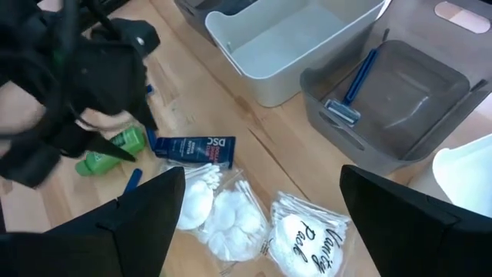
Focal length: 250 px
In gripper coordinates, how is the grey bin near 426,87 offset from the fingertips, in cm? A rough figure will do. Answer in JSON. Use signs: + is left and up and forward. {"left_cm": -22, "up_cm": 1, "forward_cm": 22}
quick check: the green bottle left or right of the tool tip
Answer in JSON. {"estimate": "left"}
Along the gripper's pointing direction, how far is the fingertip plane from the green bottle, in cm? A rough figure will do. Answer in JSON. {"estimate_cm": 21}
